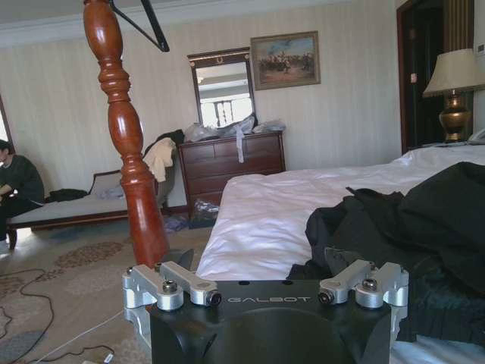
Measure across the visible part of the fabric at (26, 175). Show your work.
Physical span ≈ 31.4 cm
Endpoints: (18, 190), (33, 164)
Span in the image = sqrt((33 - 18)^2 + (190 - 164)^2) = 30 px
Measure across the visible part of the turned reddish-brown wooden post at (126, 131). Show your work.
Physical span ≈ 7.3 cm
Endpoints: (110, 135), (140, 128)
Span in the image = sqrt((140 - 110)^2 + (135 - 128)^2) = 31 px
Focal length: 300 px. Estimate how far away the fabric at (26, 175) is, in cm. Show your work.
Distance from the camera = focal length * physical span / span in the image = 300 * 31.4 / 30 = 314.0 cm
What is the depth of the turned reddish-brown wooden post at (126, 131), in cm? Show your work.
Distance from the camera = focal length * physical span / span in the image = 300 * 7.3 / 31 = 70.6 cm
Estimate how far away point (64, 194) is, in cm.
365.7
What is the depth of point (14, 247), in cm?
325.4
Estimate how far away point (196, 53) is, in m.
3.60
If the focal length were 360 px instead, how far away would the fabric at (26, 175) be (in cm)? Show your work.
Distance from the camera = focal length * physical span / span in the image = 360 * 31.4 / 30 = 376.8 cm
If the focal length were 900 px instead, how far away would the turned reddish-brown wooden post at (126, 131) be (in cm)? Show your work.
Distance from the camera = focal length * physical span / span in the image = 900 * 7.3 / 31 = 211.9 cm
